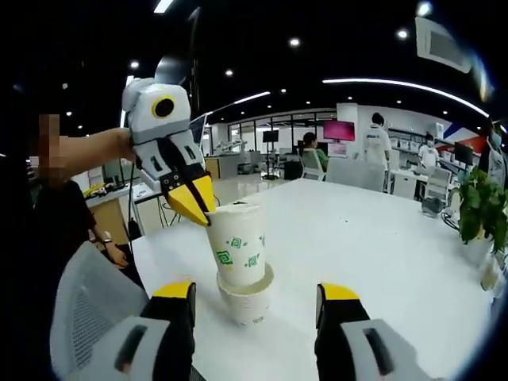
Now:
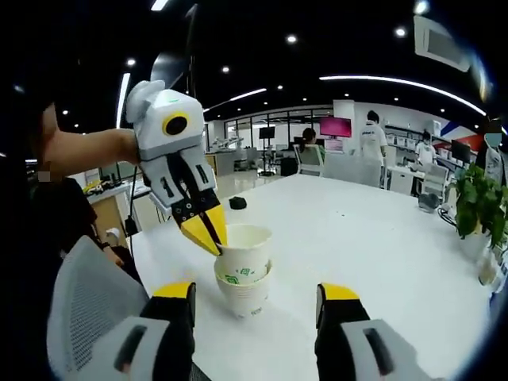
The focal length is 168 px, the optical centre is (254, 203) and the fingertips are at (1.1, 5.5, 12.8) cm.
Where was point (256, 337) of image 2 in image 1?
[257, 344]
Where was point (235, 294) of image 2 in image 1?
[237, 304]
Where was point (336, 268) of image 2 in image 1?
[337, 273]
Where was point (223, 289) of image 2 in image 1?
[225, 298]
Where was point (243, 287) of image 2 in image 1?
[245, 297]
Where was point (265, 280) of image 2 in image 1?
[267, 291]
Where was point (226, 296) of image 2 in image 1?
[228, 305]
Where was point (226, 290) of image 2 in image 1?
[228, 300]
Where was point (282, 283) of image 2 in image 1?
[284, 292]
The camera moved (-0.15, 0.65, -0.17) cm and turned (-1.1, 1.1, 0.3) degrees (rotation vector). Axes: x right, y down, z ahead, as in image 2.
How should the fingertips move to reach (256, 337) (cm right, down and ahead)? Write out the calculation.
Same point in image 1: (257, 344)
Lens distortion: too large to triangulate
Depth by eye ≈ 18.8 cm
Right of the camera ≈ 0.3 cm
Down from the camera ≈ 19.7 cm
Offset = (right, down, depth) − fingertips = (0.3, 19.7, 18.8) − (1.1, 5.5, 12.8) = (-0.8, 14.2, 6.0) cm
Between the fingers? no
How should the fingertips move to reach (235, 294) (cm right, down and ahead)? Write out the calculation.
Same point in image 1: (237, 304)
Lens distortion: too large to triangulate
Depth by eye ≈ 18.1 cm
Right of the camera ≈ -2.3 cm
Down from the camera ≈ 11.1 cm
Offset = (right, down, depth) − fingertips = (-2.3, 11.1, 18.1) − (1.1, 5.5, 12.8) = (-3.4, 5.6, 5.3) cm
Between the fingers? no
